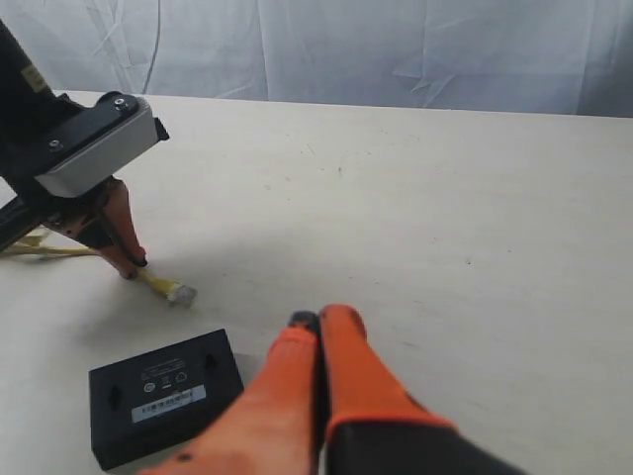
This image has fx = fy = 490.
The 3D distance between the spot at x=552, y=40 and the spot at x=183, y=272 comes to 595 millimeters.
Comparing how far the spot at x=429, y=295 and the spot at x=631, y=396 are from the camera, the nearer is the spot at x=631, y=396.
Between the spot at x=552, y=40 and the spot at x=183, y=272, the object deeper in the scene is the spot at x=552, y=40.
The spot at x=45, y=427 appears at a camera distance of 291 millimeters.
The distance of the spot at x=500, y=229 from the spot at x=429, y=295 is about 114 millimeters.
